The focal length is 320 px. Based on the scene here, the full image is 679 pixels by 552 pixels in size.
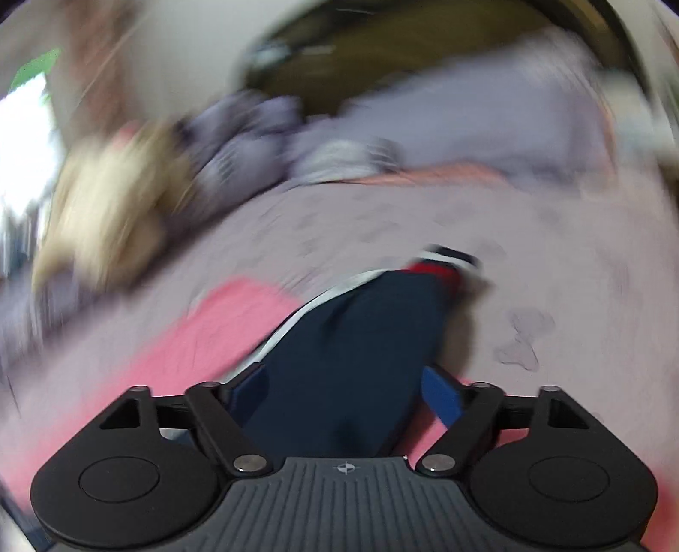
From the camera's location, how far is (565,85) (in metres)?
0.34

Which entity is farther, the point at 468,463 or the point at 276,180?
the point at 276,180

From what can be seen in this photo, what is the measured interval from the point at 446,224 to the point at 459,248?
0.06 m

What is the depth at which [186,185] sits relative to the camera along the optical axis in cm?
74.5

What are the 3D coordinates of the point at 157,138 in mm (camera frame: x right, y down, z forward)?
(-516, -398, 747)

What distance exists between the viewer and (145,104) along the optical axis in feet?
5.95

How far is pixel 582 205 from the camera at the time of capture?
11.46 inches

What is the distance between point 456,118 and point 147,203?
67.3 centimetres

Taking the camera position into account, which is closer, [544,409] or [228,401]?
[544,409]

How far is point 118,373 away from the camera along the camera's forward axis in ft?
1.33

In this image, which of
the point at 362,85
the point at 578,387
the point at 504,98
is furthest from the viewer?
the point at 362,85

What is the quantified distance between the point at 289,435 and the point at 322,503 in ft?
0.49

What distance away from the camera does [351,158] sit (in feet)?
1.98

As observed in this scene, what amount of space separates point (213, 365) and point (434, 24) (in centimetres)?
84.4

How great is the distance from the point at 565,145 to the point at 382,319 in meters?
0.36

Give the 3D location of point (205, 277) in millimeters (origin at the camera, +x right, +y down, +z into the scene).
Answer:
(-245, 0, 555)

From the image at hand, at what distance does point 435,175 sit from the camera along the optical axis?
1.581 ft

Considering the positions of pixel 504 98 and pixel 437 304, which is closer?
pixel 437 304

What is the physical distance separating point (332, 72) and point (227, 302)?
80.6 centimetres

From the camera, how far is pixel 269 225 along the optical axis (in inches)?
25.09

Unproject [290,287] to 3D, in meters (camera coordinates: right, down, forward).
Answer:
(-0.062, 0.014, 0.400)

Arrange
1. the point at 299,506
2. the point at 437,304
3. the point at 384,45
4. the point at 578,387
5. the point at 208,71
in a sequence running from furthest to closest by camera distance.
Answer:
the point at 208,71 → the point at 384,45 → the point at 437,304 → the point at 578,387 → the point at 299,506

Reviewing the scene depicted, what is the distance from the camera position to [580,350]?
16.8cm
